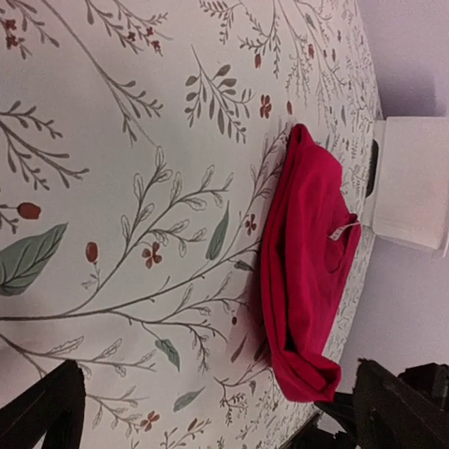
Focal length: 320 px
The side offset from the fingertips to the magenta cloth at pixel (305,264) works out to 6.1 centimetres to the right.
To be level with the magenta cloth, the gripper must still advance 12.4 centimetres.
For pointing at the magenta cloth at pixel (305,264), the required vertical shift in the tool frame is down.
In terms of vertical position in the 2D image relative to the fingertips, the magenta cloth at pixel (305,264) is further up.
